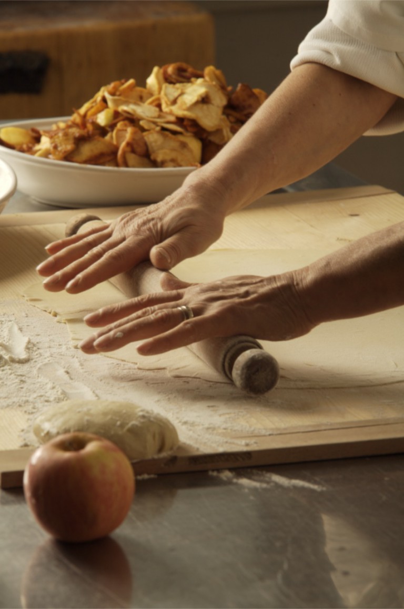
Does the wooden rolling pin lie beyond 70 centimetres of the camera? yes
Which one's nearer, the red apple or the point at (334, 218)? red apple
Please tell me the depth of the ball of dough as seen from the camera. I need it in cm. Digits only. 103.2
Tell me the distance from the camera to the point at (324, 100). I need it in cm. Digits only. 153.6
